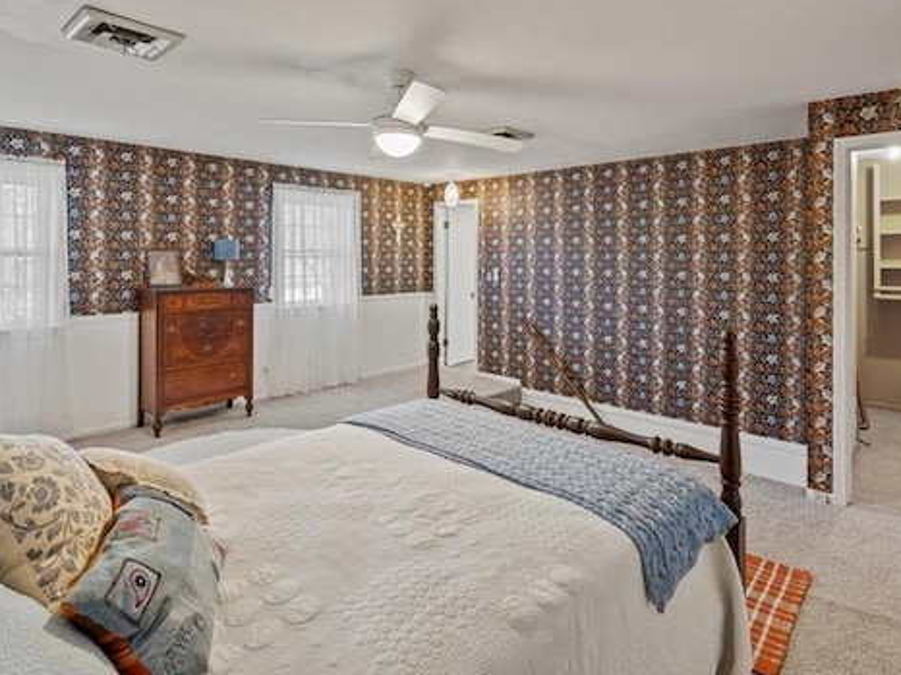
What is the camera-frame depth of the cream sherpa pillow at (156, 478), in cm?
146.7
